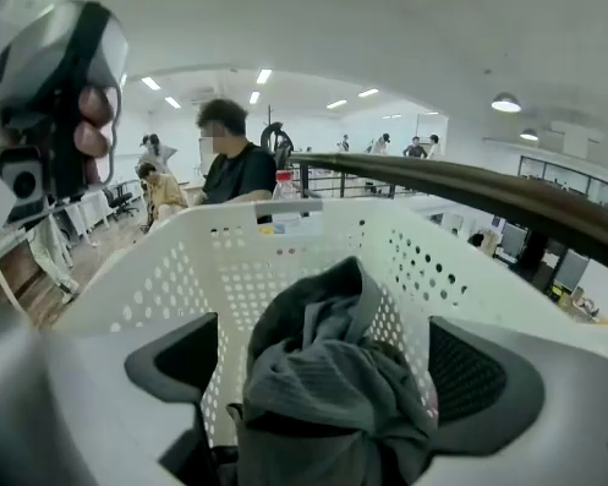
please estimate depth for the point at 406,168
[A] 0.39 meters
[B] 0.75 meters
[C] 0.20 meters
A
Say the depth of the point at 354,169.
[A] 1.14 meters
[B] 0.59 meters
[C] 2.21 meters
B
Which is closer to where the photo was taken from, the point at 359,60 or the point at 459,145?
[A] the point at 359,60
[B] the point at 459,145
A
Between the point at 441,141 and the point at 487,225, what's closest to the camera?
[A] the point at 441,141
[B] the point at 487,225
A
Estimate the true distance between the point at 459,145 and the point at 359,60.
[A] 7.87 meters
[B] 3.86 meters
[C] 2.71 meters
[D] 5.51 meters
B
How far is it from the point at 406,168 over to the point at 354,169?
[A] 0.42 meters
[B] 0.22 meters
B
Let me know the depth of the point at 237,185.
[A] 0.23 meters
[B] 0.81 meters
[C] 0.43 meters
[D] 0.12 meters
B
